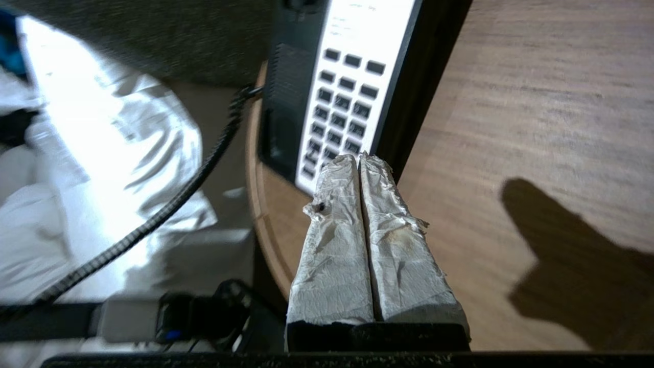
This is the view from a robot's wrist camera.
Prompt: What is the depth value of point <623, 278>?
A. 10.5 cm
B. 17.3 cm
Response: B.

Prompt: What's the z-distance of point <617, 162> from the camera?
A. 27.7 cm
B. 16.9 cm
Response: B.

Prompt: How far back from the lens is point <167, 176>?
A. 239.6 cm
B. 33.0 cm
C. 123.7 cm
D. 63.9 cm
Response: D.

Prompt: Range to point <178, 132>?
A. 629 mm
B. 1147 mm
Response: A.

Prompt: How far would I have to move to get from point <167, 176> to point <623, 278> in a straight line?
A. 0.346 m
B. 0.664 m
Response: B.

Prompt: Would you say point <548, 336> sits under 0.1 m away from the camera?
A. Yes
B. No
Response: B.

